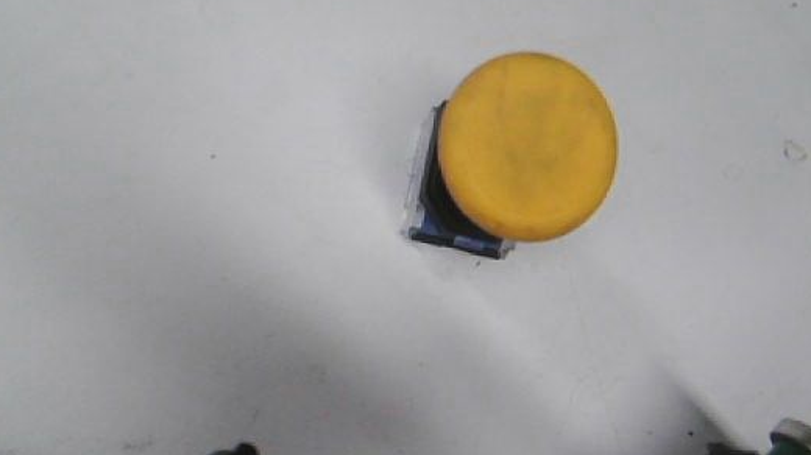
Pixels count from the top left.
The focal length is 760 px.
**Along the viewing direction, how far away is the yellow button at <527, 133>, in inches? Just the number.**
6.1

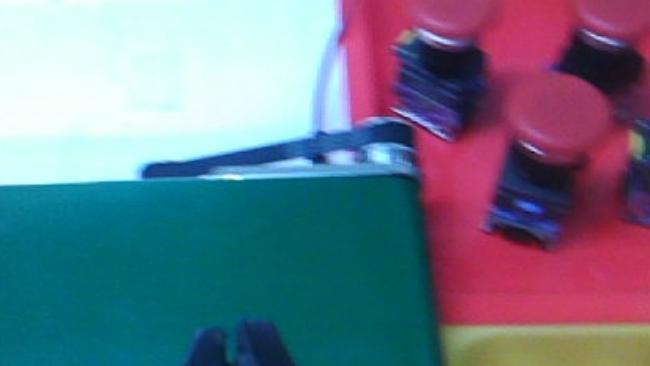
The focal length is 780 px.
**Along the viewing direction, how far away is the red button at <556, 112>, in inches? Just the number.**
11.5

